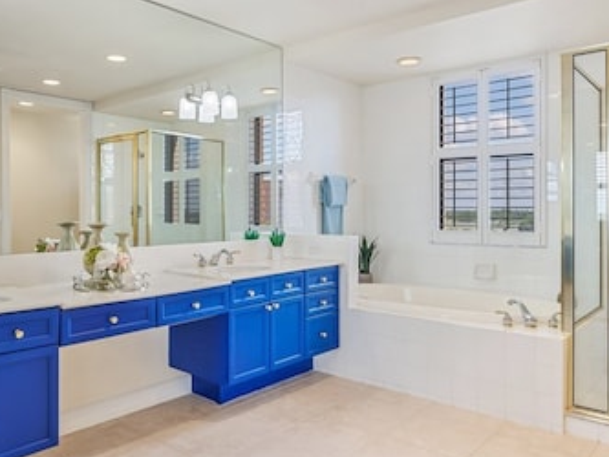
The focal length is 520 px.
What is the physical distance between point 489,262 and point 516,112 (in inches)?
48.0

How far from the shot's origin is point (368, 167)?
5114mm

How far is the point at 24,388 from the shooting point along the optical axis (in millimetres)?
2205

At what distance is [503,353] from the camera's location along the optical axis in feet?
10.9

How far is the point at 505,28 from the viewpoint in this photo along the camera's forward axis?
11.4ft

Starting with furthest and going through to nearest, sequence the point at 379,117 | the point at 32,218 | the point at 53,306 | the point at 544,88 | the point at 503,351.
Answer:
the point at 379,117
the point at 544,88
the point at 503,351
the point at 32,218
the point at 53,306

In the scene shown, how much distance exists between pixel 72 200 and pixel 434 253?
10.2ft

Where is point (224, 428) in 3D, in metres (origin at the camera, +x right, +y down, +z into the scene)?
(-0.47, 1.14, 3.00)

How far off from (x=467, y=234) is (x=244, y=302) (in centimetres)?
224

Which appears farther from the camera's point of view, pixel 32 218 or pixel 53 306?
pixel 32 218

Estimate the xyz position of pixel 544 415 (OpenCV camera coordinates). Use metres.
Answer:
(1.35, 1.07, 3.20)

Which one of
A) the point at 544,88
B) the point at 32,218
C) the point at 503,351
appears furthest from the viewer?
the point at 544,88

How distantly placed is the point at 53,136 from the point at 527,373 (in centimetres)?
304

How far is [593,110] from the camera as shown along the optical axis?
131 inches

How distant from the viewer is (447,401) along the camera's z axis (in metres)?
3.52

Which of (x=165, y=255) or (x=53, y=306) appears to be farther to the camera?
(x=165, y=255)

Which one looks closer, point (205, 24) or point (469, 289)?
point (205, 24)

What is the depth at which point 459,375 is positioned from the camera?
11.4 feet

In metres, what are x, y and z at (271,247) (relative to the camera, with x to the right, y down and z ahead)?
(-0.28, 0.15, 4.24)

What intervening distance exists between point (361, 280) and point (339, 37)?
2130 mm

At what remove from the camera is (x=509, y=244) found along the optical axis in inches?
173

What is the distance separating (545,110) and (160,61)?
9.53 ft

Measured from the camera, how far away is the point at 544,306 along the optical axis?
4.06 m
